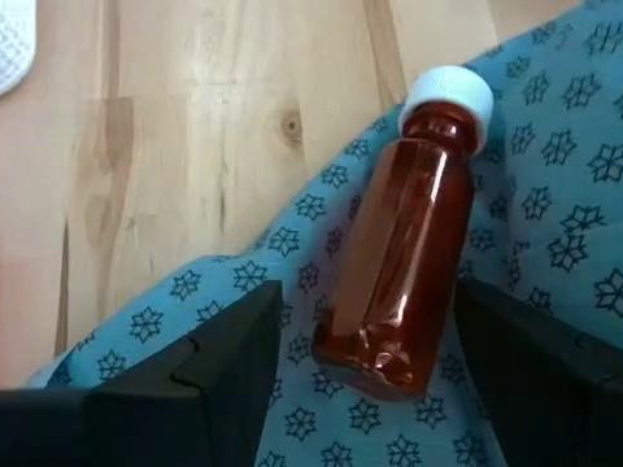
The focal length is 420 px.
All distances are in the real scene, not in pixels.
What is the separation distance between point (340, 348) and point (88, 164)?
12.1cm

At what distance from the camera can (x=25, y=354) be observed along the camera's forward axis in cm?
14.2

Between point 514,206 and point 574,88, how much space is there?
0.037m

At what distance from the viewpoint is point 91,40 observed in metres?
0.179

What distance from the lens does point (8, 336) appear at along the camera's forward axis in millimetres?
143

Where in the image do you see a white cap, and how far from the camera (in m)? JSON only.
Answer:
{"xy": [451, 90], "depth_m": 0.131}

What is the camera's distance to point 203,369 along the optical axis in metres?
0.065

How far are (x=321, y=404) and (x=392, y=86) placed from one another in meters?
0.122

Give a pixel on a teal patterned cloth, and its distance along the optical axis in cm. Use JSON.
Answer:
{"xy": [614, 195], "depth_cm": 9.1}

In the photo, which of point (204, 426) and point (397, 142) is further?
point (397, 142)

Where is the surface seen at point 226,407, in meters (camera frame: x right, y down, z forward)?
(-0.013, 0.028, 0.068)

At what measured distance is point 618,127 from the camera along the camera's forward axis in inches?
3.78

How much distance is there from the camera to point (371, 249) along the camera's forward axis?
0.108 m

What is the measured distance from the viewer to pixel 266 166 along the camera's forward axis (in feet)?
0.524

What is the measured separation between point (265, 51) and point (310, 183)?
7.3 centimetres

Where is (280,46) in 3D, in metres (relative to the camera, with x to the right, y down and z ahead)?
(-0.012, -0.078, 0.176)

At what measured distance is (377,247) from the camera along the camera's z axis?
0.107 meters

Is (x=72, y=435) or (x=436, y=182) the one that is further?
(x=436, y=182)

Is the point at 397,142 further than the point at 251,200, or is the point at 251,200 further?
the point at 251,200
